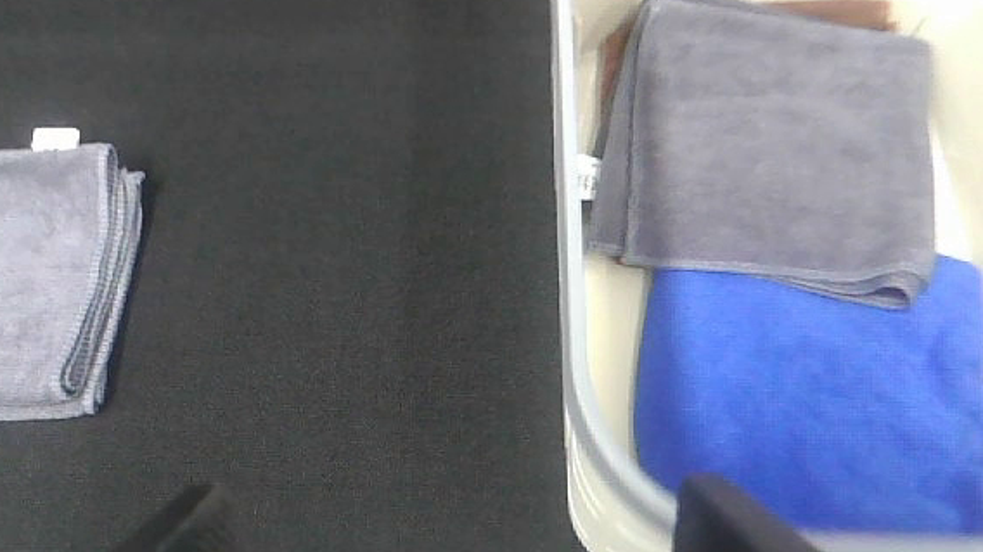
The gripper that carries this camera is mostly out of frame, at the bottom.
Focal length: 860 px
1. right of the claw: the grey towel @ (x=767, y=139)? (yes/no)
yes
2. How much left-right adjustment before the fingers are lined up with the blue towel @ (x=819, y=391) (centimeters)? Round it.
19 centimeters right
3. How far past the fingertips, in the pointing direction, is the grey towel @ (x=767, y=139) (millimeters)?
379 millimeters
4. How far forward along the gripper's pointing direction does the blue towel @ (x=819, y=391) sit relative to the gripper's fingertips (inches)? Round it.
11 inches
